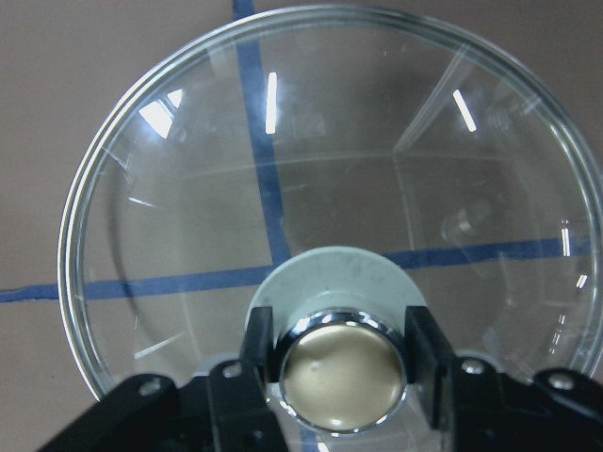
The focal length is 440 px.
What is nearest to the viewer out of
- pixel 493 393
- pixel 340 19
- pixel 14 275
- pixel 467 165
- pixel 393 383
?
pixel 493 393

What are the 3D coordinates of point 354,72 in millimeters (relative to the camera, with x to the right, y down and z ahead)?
(21, -70, 202)

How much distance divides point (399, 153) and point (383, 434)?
157mm

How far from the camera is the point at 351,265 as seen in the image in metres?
0.158

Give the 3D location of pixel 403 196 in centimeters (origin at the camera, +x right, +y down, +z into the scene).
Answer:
(4.7, -1.4, 21.8)

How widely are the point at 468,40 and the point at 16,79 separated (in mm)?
211

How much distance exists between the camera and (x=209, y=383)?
0.339 ft

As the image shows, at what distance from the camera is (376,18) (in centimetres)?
18.2

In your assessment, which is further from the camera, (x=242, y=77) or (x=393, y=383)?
(x=242, y=77)

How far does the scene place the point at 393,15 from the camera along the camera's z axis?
17.9 cm

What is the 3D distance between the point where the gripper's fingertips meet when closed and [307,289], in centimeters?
2.0

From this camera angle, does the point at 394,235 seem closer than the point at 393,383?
No

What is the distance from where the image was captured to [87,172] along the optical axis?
19.2cm

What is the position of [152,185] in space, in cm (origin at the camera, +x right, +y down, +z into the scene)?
(-8.0, -2.0, 22.5)

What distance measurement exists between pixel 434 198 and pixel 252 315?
0.383 feet

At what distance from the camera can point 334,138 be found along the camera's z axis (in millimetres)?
212

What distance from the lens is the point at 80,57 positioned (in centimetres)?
20.8

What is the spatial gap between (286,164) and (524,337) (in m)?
0.156

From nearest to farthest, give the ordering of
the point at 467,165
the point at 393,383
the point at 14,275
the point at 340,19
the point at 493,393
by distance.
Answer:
the point at 493,393 < the point at 393,383 < the point at 340,19 < the point at 467,165 < the point at 14,275

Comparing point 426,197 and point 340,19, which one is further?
point 426,197

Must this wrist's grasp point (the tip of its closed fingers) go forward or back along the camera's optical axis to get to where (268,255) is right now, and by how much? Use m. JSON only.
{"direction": "forward", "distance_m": 0.072}

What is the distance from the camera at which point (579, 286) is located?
22.2 cm

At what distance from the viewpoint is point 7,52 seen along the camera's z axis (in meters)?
0.210

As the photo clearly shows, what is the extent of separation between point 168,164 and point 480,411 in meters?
0.184

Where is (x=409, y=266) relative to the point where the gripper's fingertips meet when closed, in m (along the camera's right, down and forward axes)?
(0.040, -0.017, 0.069)

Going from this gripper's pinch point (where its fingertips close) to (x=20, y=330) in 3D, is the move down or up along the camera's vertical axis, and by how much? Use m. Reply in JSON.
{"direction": "down", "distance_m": 0.024}

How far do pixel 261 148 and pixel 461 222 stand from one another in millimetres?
106
